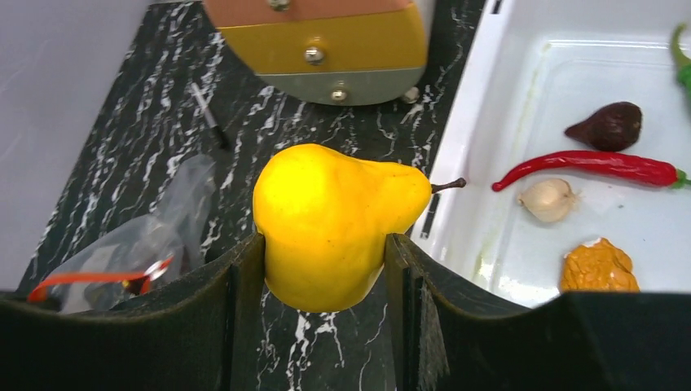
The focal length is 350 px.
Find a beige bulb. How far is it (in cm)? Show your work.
Location: (547, 198)
Opposite edges: (533, 215), (566, 181)
Size in pixels = sqrt((566 - 533)^2 + (215 - 181)^2) = 47 px
Real size ≈ 4.5 cm
Distance = focal length * real size / size in pixels = 350 * 4.5 / 47 = 33.5 cm
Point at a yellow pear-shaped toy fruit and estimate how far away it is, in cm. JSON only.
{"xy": [334, 216], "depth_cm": 13.1}
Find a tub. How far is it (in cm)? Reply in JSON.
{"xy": [521, 81], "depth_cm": 42.1}
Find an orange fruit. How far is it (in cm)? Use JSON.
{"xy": [599, 267], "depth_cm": 32.5}
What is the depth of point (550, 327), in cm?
3.6
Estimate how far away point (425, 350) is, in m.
0.072
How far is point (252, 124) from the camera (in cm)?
55.8
